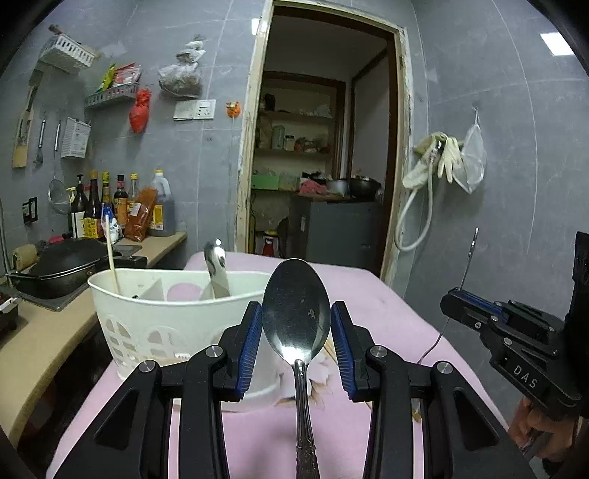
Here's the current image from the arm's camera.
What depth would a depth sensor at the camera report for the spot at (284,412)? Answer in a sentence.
The range from the camera to the spot at (284,412) is 7.0 in.
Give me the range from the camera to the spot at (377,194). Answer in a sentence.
From where the picture was taken, the spot at (377,194) is about 54.5 in away.
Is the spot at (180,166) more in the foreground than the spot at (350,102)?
Yep.
